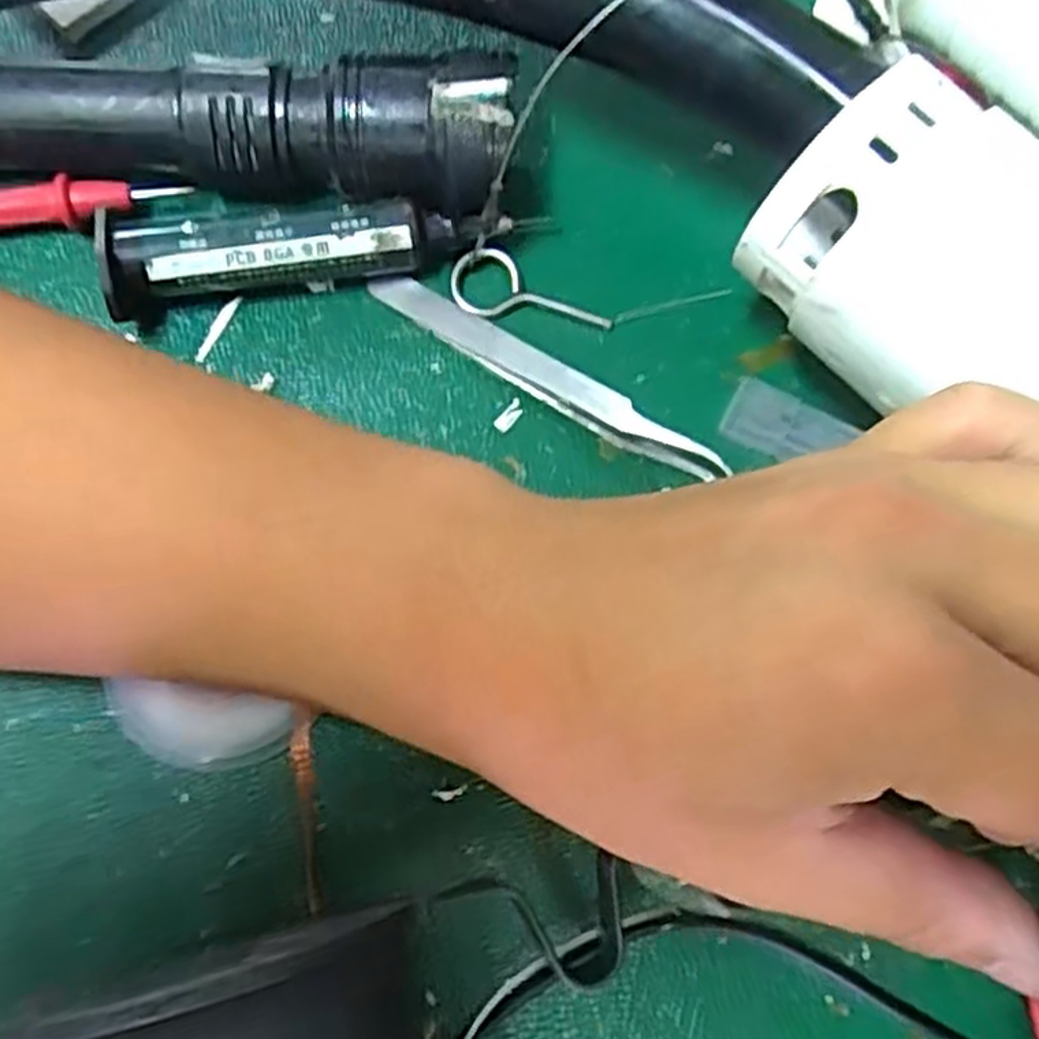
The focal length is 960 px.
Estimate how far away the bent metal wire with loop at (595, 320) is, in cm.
25.7
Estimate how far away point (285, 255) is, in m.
0.24
